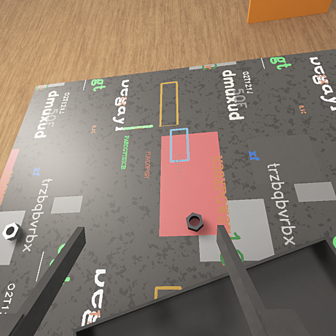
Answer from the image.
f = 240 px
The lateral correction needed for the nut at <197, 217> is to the right.
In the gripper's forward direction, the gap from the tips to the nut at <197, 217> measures 11 centimetres.
